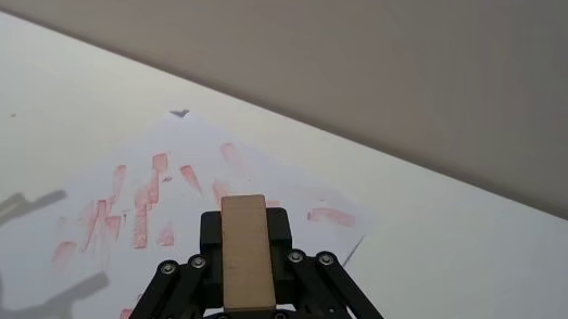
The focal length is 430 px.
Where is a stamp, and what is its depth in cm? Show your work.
Location: (247, 265)
Opposite edges: (223, 254), (271, 252)
Size in pixels = sqrt((271 - 223)**2 + (254 - 252)**2) = 48 px
Actual size ~ 1.6 cm
Distance = focal length * actual size / size in pixels = 430 * 1.6 / 48 = 14.3 cm
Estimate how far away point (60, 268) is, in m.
0.29
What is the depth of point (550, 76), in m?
0.31
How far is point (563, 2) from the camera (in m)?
0.29
